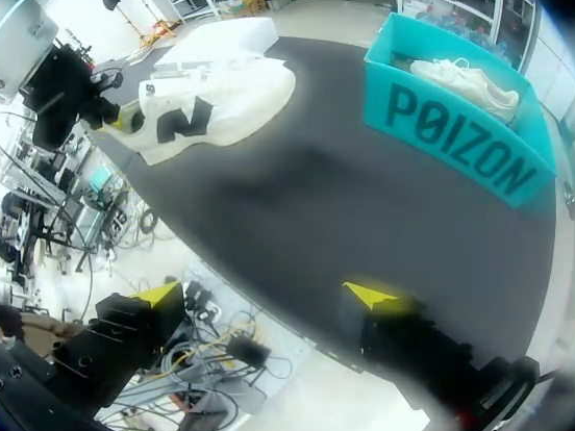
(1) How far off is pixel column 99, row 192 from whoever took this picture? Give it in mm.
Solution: 1533
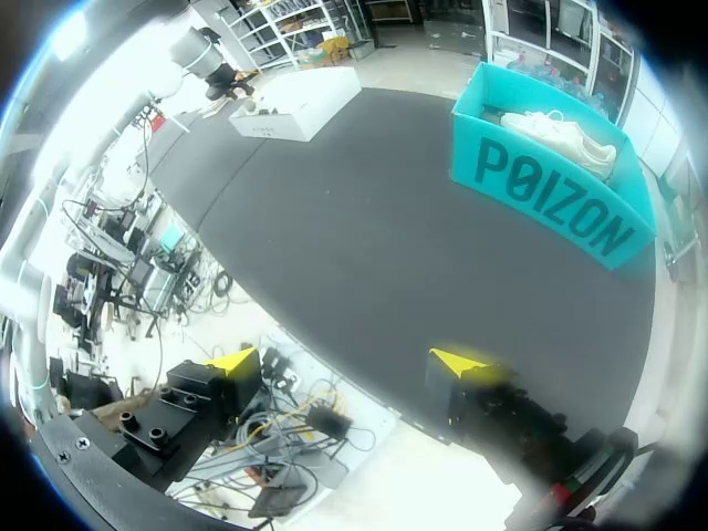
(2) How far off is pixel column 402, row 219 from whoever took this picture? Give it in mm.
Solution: 400
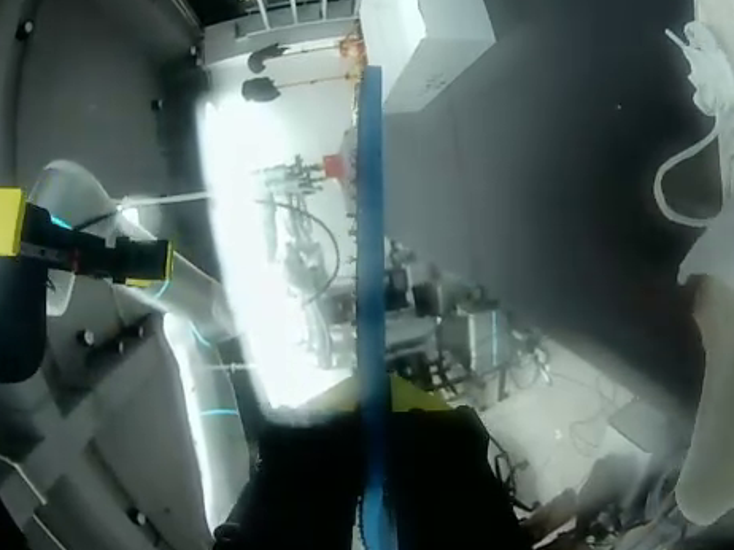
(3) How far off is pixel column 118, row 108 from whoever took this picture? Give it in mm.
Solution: 2514
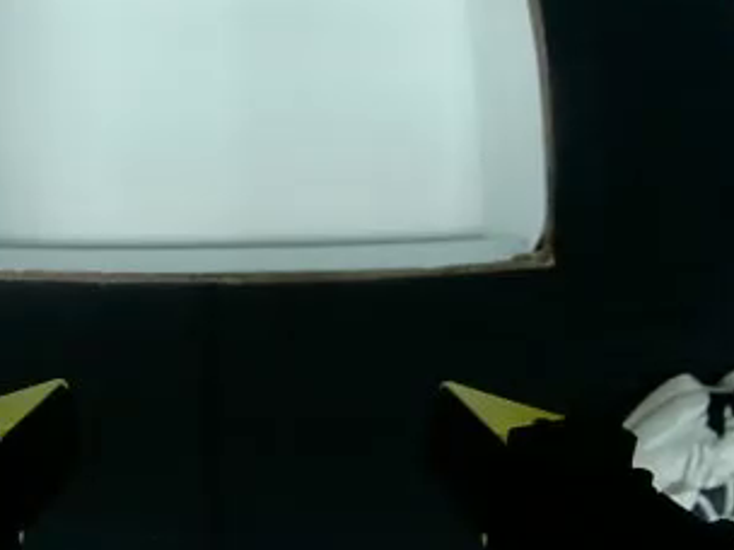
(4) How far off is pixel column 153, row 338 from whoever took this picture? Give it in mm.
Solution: 338
